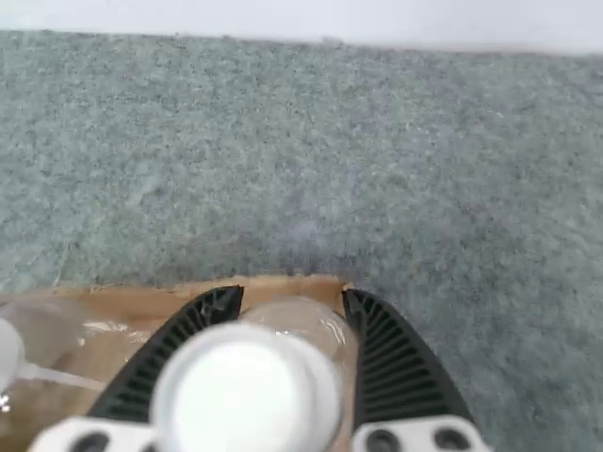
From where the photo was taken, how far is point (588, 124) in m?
0.31

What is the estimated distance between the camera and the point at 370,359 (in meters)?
0.10

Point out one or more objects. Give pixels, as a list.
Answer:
- clear bottle (288,324)

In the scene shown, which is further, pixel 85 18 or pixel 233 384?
pixel 85 18

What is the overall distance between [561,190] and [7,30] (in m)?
0.47

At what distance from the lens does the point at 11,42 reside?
1.203 ft

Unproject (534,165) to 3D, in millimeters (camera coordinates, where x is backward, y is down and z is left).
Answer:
(-297, -43, -156)

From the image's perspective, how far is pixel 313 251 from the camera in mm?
273

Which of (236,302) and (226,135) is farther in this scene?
(226,135)

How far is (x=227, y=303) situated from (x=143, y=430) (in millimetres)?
45

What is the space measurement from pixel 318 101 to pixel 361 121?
0.131ft

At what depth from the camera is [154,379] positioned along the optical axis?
0.298 feet

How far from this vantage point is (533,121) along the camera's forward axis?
12.31 inches

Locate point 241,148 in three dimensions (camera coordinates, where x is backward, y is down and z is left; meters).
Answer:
(-0.317, -0.059, 0.051)

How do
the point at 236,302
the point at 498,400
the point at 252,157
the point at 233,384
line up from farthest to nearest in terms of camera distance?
the point at 252,157
the point at 498,400
the point at 236,302
the point at 233,384

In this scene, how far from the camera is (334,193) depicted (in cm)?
29.5

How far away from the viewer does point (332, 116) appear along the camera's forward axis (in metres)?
0.33

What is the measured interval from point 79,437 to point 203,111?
11.55 inches
